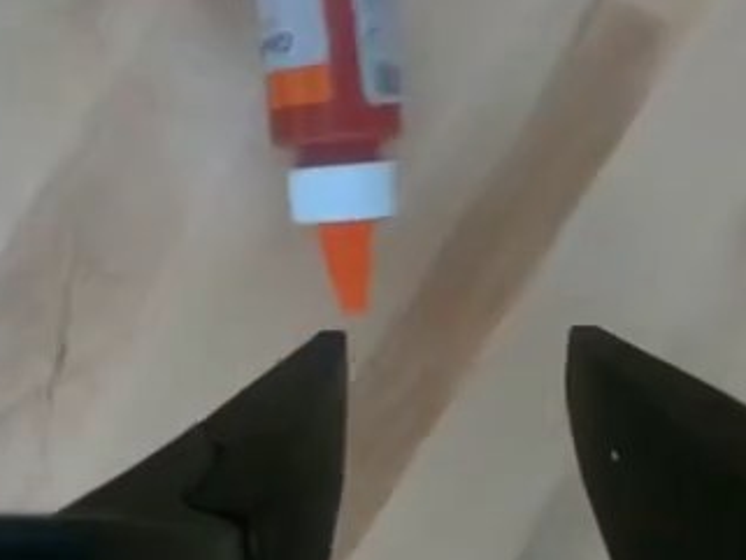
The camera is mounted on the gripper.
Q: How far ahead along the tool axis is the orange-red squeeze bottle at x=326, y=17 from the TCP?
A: 0.089 meters
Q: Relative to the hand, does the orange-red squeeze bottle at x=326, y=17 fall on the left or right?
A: Left
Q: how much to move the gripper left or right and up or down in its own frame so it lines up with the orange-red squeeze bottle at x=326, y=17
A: Left 0.027 meters and up 0.042 meters
